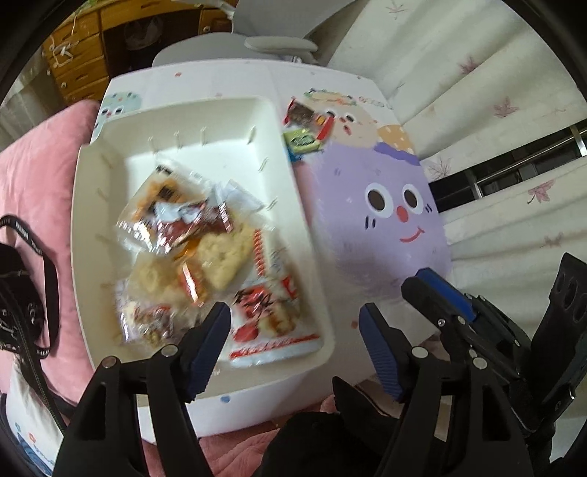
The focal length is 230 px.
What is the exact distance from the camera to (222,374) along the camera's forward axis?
212 millimetres

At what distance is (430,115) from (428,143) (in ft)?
0.236

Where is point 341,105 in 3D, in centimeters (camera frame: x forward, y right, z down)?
(40.8, 10.4, -30.7)

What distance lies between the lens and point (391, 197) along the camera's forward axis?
0.396 m

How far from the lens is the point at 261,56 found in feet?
1.341

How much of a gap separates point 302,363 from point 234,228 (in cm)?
15.9

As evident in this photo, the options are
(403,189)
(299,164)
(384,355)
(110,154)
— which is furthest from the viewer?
(403,189)

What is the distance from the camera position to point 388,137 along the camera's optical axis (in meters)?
0.437

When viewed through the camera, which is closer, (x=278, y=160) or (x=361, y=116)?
(x=278, y=160)

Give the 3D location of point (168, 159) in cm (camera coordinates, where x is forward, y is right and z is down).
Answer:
(27.2, -17.8, -13.0)

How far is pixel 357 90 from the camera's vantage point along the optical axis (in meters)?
0.445

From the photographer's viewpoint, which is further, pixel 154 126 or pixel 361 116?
pixel 361 116

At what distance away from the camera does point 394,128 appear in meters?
0.456

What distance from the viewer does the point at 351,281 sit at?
1.088ft

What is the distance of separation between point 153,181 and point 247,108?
0.151 metres

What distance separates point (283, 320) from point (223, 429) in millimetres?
201

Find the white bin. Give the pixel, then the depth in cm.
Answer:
(290,176), 22.9 cm

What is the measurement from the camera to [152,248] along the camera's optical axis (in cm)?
21.5
